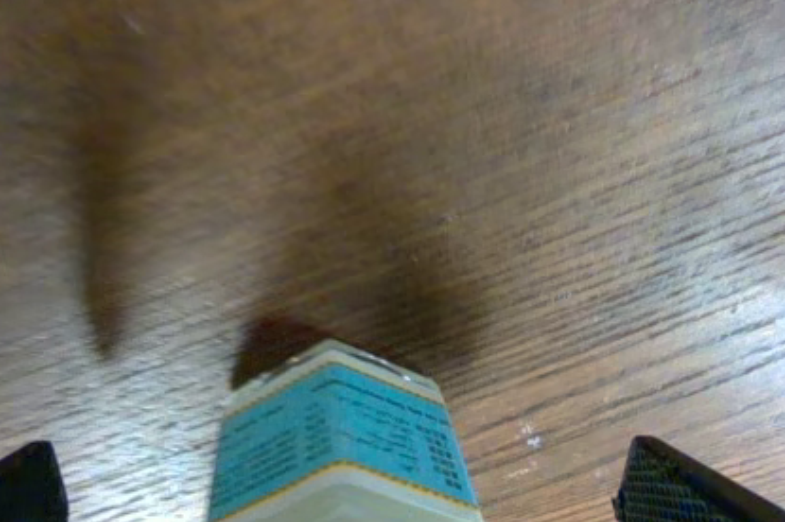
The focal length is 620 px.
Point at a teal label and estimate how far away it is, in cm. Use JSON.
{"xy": [339, 420], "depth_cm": 8.6}
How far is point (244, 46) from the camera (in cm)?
8.4
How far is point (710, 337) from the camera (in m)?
0.112
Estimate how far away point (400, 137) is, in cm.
9.1
